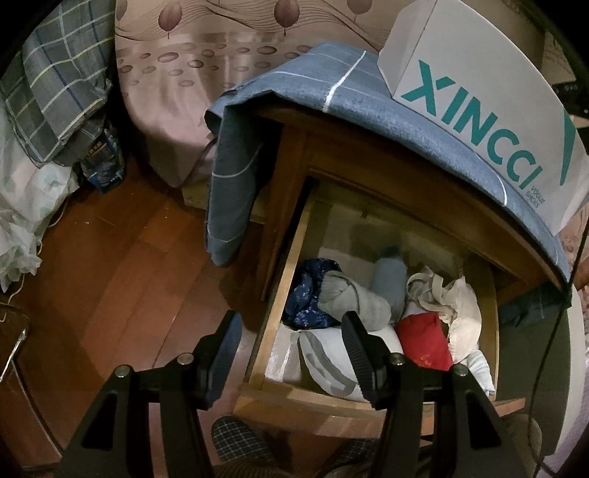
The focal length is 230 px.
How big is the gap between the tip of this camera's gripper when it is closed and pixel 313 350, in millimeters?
100

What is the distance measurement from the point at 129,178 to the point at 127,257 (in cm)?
33.6

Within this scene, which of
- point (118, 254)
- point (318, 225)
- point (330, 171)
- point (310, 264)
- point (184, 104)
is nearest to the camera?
point (330, 171)

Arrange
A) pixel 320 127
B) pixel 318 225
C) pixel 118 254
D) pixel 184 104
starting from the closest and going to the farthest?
pixel 320 127
pixel 318 225
pixel 184 104
pixel 118 254

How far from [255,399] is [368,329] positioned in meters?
0.142

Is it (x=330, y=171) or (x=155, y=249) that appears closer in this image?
(x=330, y=171)

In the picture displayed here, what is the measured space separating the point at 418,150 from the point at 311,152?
9.5 centimetres

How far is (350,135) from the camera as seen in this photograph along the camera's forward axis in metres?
0.125

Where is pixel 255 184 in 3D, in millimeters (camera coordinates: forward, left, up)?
(219, 36, 68)

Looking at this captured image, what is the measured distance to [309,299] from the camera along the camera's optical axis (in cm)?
23.7

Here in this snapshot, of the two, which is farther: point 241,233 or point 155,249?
point 155,249

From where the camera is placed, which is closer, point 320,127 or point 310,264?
point 320,127

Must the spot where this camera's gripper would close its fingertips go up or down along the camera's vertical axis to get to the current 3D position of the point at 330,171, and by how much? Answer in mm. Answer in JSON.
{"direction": "up", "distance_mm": 104}

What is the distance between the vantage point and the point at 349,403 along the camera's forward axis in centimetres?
16.1

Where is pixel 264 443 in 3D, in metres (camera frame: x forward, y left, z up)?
(0.336, 0.053, -0.390)

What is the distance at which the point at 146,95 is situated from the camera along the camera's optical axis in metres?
0.361

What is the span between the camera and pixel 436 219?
0.606ft

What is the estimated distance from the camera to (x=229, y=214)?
8.90 inches

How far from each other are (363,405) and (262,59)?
588mm

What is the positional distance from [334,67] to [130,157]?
878 millimetres

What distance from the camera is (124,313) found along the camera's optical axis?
430mm

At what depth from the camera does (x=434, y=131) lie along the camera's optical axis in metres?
0.097

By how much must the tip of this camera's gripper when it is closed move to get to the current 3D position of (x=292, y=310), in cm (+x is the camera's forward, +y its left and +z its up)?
(10.5, -0.2, -2.7)

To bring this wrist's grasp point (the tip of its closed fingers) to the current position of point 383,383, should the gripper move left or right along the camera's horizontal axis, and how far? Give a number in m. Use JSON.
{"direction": "right", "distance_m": 0.036}

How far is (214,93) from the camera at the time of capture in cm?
39.7

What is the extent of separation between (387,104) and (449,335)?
26.3cm

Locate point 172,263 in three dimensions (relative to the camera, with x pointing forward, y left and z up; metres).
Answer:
(0.523, 0.303, -0.028)
